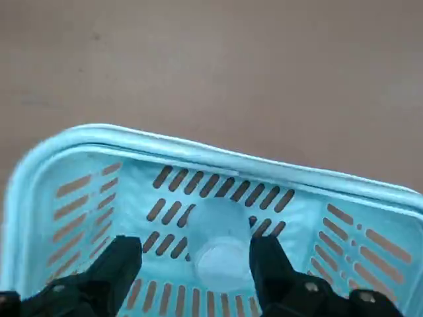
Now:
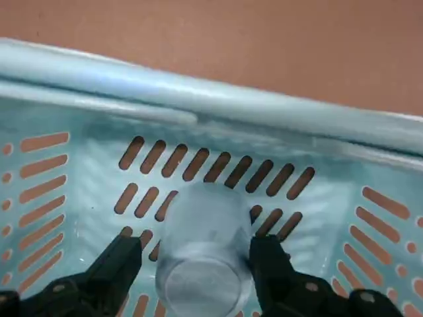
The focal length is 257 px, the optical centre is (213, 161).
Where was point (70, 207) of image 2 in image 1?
[116, 215]
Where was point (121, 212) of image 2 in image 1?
[152, 220]
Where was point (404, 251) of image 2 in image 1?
[349, 246]
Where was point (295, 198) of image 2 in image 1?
[280, 211]
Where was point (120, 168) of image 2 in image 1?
[153, 187]
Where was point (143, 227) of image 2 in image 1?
[168, 231]
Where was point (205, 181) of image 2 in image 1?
[216, 196]
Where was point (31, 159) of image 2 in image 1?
[104, 182]
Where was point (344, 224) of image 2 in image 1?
[315, 230]
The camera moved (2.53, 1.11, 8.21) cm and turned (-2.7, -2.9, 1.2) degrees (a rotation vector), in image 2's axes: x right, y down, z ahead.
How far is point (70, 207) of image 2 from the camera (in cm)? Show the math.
In image 1: (116, 215)
Lens distortion: small
Without the rotation = (116, 215) rotated by (2.7, 2.9, -1.2) degrees = (132, 203)
Parallax in x = 132 - 70 = 62 px
Pixels from centre = 132 - 213 = -81 px
Depth = (focal length * move right - pixels from centre * move ahead) / parallax = (257 * 2.53 - (-81) * 8.21) / 62 = (650.21 - (-665.01)) / 62 = 1315.22 / 62 = 21.2 cm
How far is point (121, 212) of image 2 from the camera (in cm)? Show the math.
In image 1: (152, 220)
Lens distortion: small
Without the rotation = (152, 220) rotated by (2.7, 2.9, -1.2) degrees = (167, 208)
Parallax in x = 167 - 121 = 46 px
Pixels from centre = 167 - 213 = -46 px
Depth = (focal length * move right - pixels from centre * move ahead) / parallax = (257 * 2.53 - (-46) * 8.21) / 46 = (650.21 - (-377.66)) / 46 = 1027.87 / 46 = 22.3 cm
